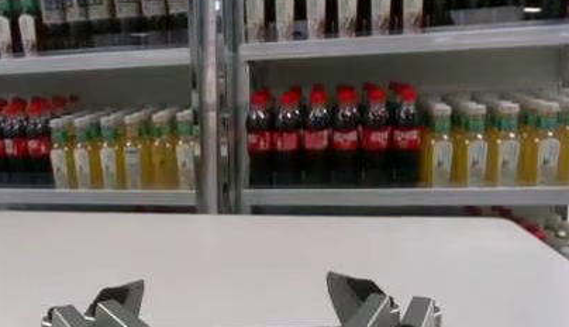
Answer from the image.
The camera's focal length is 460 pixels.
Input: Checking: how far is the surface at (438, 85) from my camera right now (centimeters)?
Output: 141.2 cm
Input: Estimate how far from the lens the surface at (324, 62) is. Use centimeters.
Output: 138.3 cm
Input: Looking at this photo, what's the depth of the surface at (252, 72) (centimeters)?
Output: 133.5 cm
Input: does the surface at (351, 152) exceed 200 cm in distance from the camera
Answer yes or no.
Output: No
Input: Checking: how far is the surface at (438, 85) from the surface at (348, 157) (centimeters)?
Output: 45.1 cm
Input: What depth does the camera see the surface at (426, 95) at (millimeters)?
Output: 1398 mm
